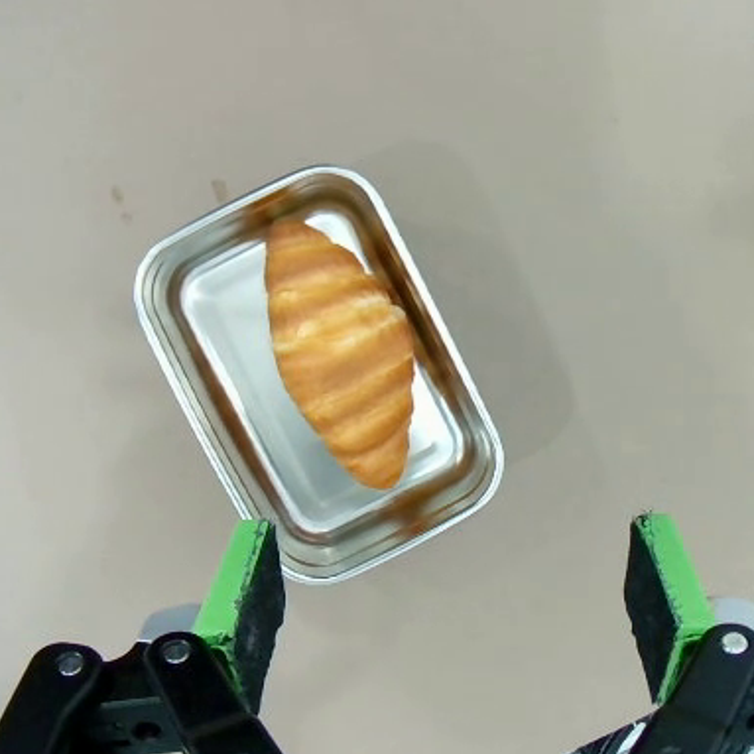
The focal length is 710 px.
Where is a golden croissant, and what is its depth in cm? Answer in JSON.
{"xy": [341, 335], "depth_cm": 33.8}
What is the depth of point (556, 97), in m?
0.39
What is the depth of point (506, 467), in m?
0.40
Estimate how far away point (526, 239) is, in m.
0.39
